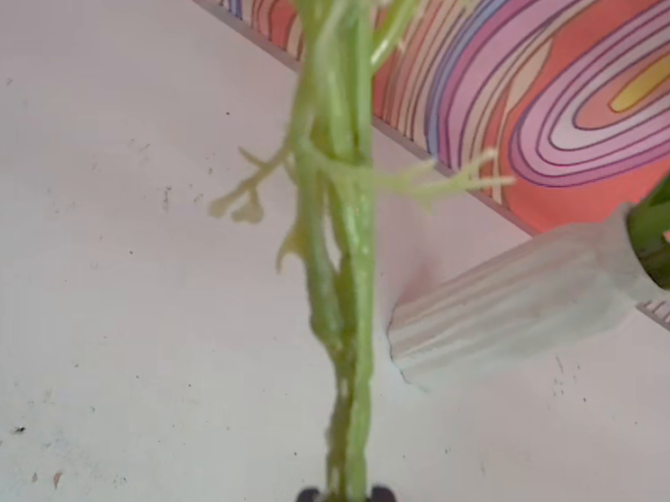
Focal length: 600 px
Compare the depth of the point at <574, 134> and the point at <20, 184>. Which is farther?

point at <574, 134>

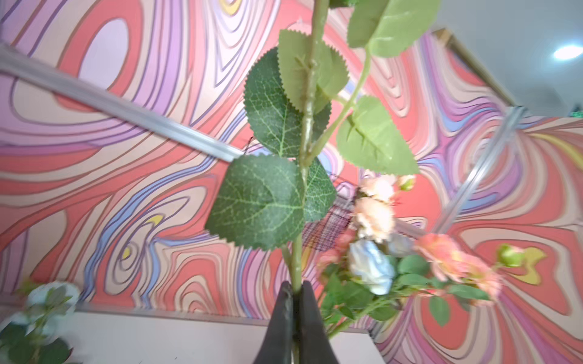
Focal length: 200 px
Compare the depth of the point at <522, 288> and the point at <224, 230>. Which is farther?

point at <522, 288>

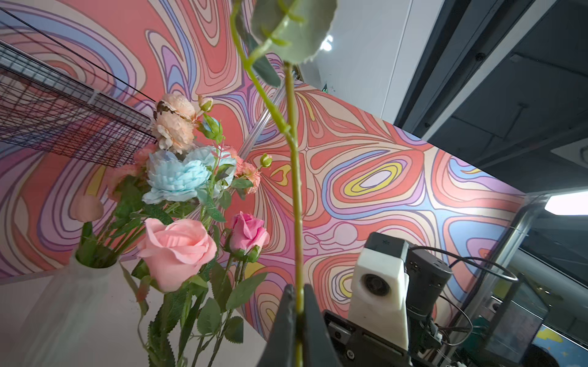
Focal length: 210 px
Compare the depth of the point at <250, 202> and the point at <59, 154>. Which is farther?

point at <250, 202>

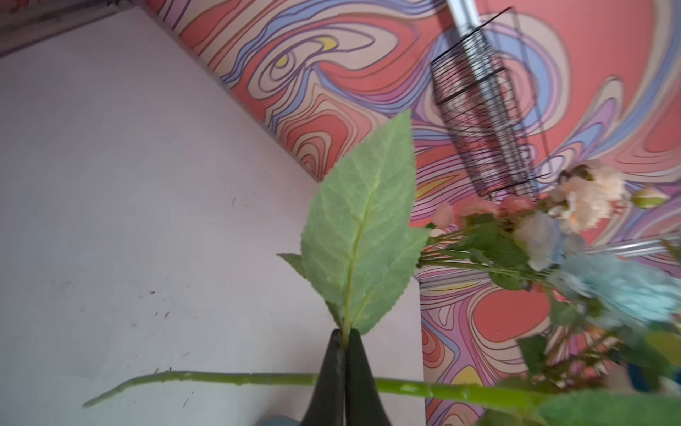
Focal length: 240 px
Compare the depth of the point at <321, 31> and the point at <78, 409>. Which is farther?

point at <321, 31>

